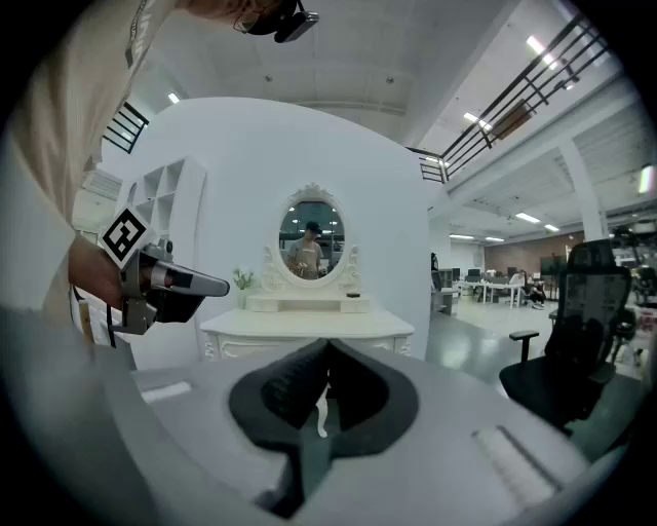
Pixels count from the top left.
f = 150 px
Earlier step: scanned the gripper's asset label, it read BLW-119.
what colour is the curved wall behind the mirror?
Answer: The curved wall is white.
The spot at [254, 262] — depth?
Answer: The spot at [254, 262] appears at a camera distance of 40.5 inches.
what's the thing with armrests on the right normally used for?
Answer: It's an office chair, used for sitting on, usually at a desk.
What's the camera's distance to the white dressing table at [307, 327]?
Answer: The range from the camera to the white dressing table at [307, 327] is 26.6 inches.
Could you work out the distance between the spot at [447, 182] and the white dressing table at [307, 327]?
Answer: A string stretched from the spot at [447, 182] to the white dressing table at [307, 327] would measure 155.9 inches.
So how far away from us is the spot at [310, 142] in this picture?
Answer: The distance between the camera and the spot at [310, 142] comes out to 43.4 inches.
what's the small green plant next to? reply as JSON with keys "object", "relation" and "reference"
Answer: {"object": "small green plant", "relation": "next to", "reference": "oval mirror"}
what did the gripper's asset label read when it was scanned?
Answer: The gripper's asset label read BLW-119.
